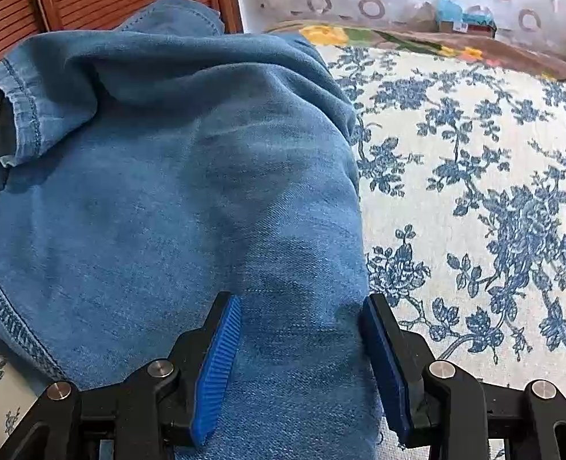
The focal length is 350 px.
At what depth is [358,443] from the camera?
3.79 inches

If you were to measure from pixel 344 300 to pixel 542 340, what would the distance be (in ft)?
0.352

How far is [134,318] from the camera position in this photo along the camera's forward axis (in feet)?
0.485

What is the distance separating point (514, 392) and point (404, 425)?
1.22 inches

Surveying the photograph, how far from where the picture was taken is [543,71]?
1.052m

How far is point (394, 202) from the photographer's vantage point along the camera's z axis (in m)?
0.224

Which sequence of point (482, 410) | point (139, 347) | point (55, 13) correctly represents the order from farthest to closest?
point (55, 13) → point (139, 347) → point (482, 410)

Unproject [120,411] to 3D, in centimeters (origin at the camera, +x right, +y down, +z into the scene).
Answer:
(-3.5, 3.8, 6.7)

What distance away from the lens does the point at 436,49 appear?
120.3cm

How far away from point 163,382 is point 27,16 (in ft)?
3.322

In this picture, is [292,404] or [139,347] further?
[139,347]

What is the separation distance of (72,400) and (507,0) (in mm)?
2309

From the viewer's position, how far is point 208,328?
3.99 inches

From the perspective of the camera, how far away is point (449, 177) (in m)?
0.235

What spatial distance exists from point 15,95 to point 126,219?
0.461 feet

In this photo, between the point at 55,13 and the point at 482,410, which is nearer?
the point at 482,410

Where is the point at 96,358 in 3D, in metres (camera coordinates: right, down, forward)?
(-0.078, 0.054, 0.135)

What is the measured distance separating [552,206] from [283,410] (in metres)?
0.217

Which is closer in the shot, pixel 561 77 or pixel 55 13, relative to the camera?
pixel 55 13

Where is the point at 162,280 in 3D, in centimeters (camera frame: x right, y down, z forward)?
(-5.3, 2.2, 15.7)

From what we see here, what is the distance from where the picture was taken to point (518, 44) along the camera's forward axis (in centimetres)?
160.2

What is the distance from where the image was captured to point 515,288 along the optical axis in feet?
0.545

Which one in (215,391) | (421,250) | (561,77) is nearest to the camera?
(215,391)
